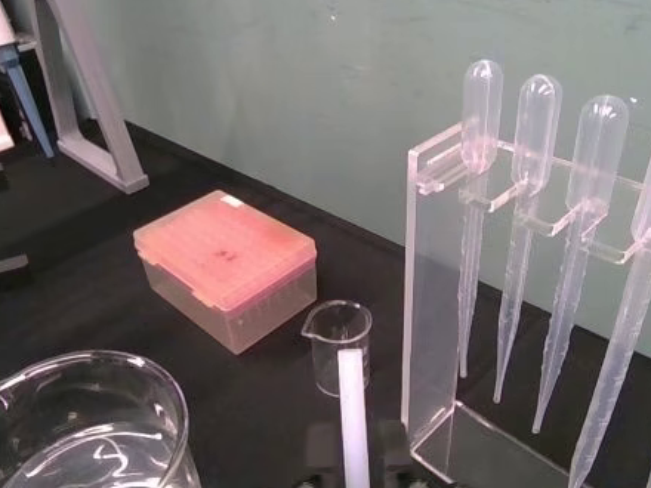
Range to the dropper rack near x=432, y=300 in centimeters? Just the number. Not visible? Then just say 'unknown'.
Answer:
27
